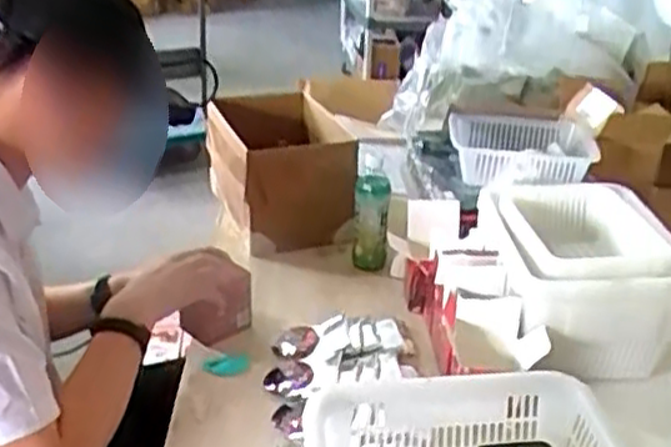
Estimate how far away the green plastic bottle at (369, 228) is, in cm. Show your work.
Opposite edges: (373, 173), (369, 271)
Physical size ≈ 17.3 cm
Apparent size = √((373 - 369)² + (271 - 173)²) = 98 px
Focal length ≈ 820 px
Depth = focal length × physical size / apparent size = 820 × 17.3 / 98 = 144.8 cm
